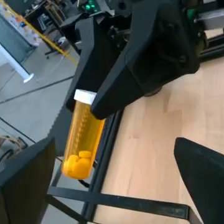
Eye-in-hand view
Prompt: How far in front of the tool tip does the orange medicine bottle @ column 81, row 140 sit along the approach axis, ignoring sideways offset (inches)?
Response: 1.0 in

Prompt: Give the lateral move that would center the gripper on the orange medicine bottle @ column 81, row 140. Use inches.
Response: 0.8 in left

